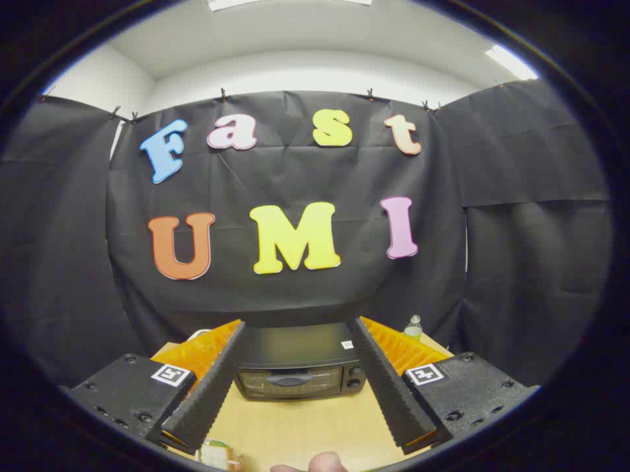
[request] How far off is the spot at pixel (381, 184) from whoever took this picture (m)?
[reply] Estimated at 1.007 m.
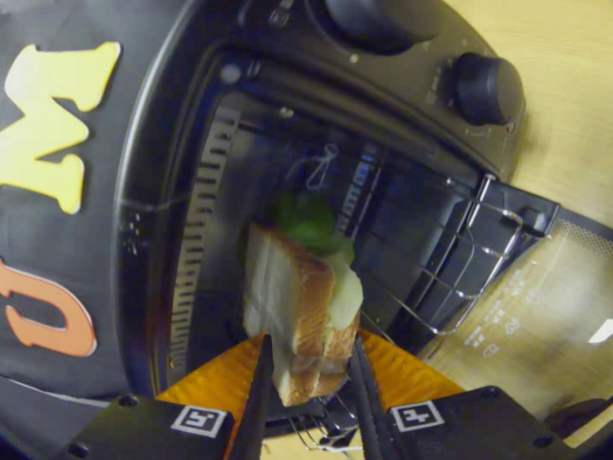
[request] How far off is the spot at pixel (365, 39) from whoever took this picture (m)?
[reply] Estimated at 0.067 m.
